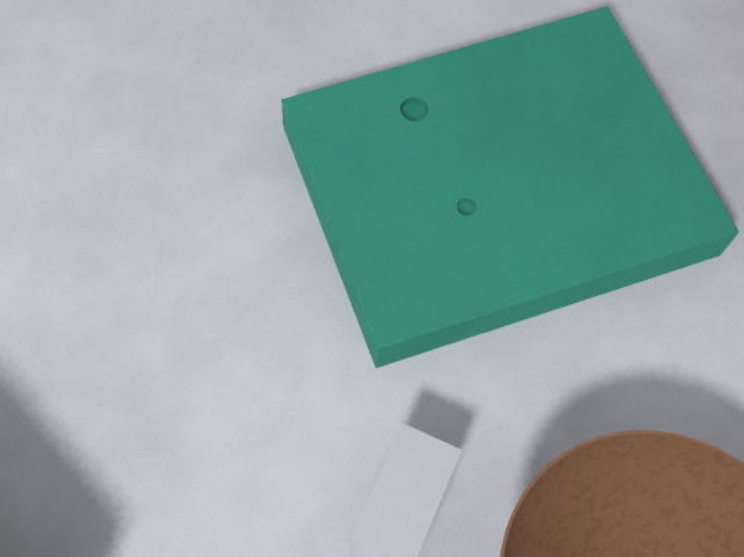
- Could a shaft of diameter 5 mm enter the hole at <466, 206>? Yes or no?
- yes
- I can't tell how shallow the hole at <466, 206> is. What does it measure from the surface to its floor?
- 4 mm
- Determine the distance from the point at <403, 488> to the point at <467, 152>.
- 152 mm
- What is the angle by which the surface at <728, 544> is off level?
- 59°
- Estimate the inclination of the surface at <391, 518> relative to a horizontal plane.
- 0°
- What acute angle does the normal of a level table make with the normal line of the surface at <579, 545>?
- 53°
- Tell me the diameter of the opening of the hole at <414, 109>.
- 12 mm
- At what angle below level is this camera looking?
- 66°
